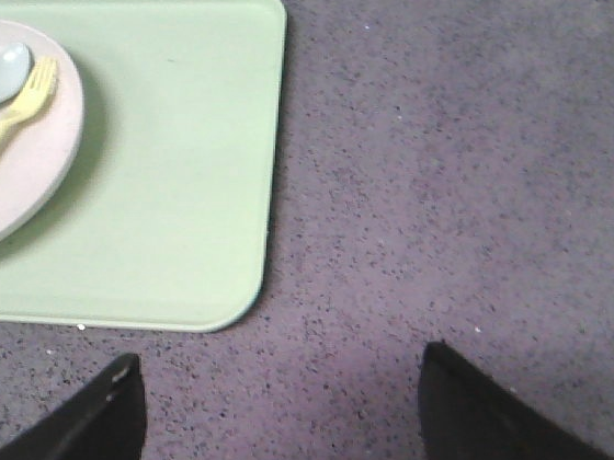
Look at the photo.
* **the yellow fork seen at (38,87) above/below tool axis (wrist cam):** up: 3.8 centimetres
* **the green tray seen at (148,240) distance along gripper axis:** 21.1 centimetres
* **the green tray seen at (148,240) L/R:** left
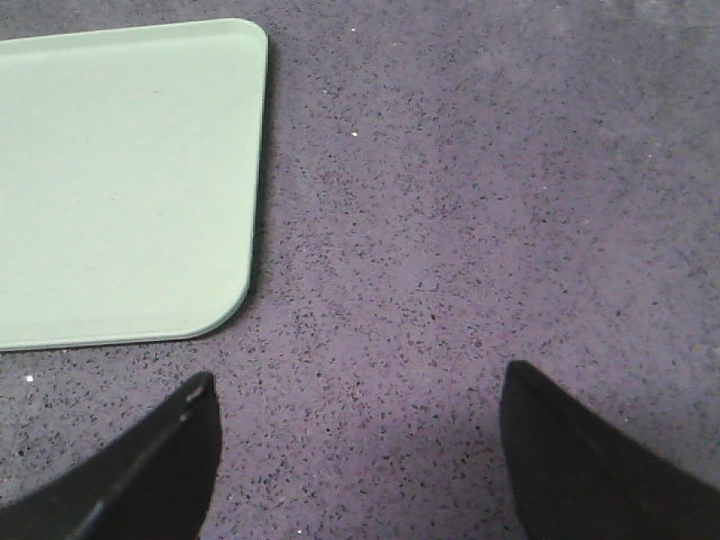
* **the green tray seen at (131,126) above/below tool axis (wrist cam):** up: 1.9 centimetres
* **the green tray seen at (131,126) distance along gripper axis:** 30.0 centimetres
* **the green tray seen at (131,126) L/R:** left
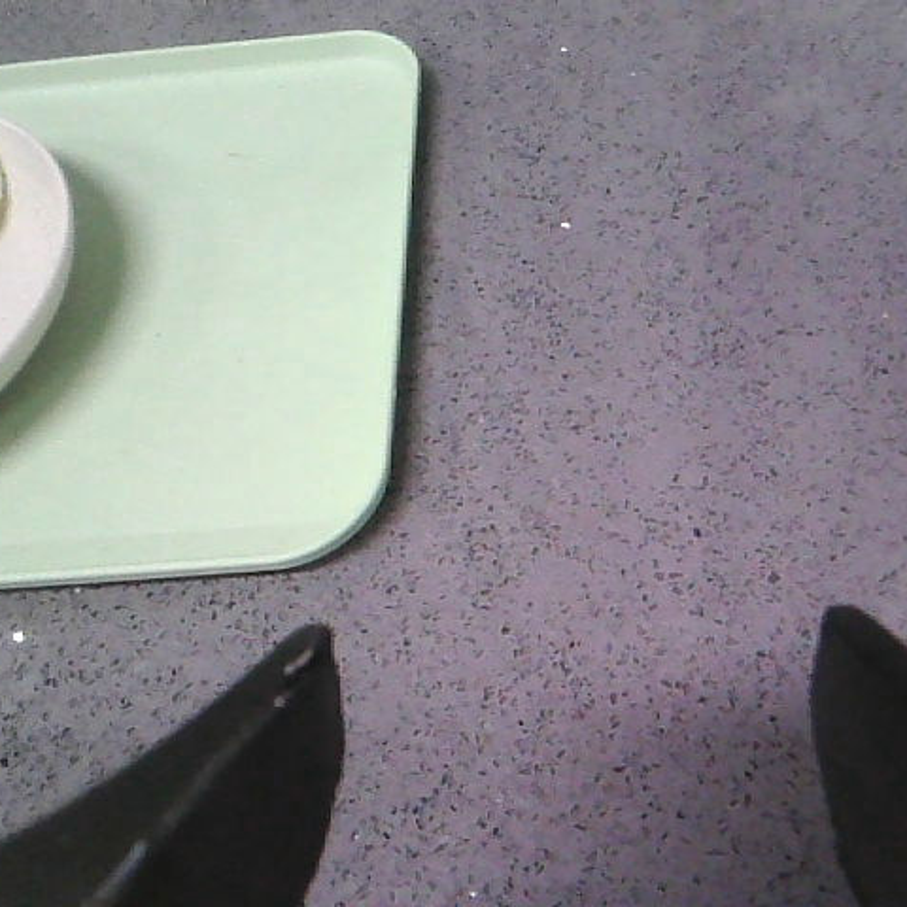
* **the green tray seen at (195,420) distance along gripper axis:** 21.5 centimetres
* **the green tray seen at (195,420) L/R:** left
